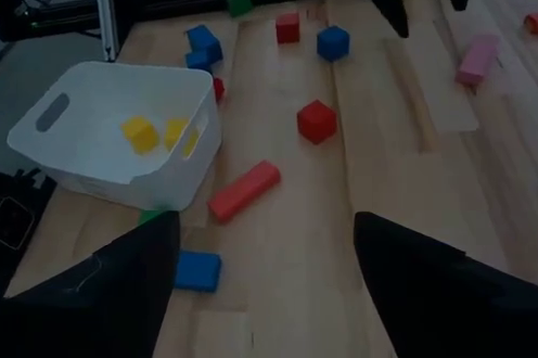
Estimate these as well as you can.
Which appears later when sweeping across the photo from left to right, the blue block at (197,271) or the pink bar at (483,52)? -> the pink bar
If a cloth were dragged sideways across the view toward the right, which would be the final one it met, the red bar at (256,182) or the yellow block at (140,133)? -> the red bar
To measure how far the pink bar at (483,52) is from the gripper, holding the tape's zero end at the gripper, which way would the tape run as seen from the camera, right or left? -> right
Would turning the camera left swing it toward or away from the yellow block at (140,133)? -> toward
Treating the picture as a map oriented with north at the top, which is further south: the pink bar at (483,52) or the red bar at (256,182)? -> the red bar
